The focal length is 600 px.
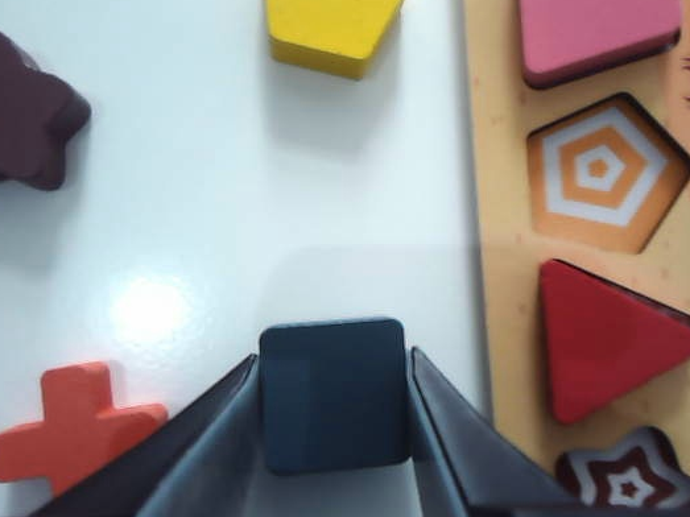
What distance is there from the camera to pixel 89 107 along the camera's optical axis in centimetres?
15.0

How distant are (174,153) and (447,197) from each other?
0.070m

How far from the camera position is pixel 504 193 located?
0.482ft

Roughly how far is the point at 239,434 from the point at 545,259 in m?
0.084

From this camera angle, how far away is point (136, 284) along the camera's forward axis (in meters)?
0.150

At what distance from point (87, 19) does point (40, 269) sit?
0.063 metres

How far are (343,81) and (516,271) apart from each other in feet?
0.215

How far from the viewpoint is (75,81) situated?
15.2 centimetres

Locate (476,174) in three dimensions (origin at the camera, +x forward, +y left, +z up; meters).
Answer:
(0.149, -0.033, 0.021)

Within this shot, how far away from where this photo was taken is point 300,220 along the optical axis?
0.153 meters

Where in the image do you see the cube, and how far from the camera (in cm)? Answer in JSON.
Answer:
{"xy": [335, 392], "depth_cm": 11.7}

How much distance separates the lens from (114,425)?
0.135 metres

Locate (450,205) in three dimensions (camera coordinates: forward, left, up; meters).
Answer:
(0.153, -0.027, 0.014)

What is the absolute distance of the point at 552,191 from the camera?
5.73 inches

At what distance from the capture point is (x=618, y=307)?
0.437 ft
